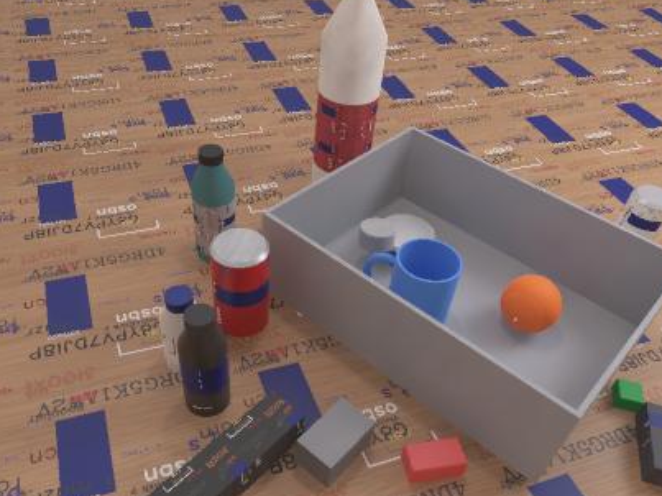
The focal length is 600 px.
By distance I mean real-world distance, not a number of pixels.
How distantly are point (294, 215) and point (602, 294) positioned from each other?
0.414 metres

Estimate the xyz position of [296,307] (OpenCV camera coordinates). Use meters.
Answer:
(-0.044, 0.076, 0.754)

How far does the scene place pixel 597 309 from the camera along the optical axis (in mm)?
801

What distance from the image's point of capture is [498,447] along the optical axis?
0.614m

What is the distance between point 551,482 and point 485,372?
0.144 m

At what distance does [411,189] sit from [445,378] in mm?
388

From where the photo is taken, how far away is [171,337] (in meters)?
0.628

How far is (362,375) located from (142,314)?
0.280m

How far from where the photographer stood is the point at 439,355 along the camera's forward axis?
61.2cm

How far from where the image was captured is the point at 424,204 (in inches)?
36.74

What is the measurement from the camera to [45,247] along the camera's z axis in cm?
80.7

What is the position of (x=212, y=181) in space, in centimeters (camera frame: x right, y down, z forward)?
(-14.4, -8.0, 73.3)

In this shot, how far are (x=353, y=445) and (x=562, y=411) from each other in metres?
0.194

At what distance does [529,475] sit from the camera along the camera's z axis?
0.601m

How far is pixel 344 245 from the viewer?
857 mm

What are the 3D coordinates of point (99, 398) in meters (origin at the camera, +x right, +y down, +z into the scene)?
(-0.251, 0.163, 0.633)

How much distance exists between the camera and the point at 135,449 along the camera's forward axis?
23.28 inches
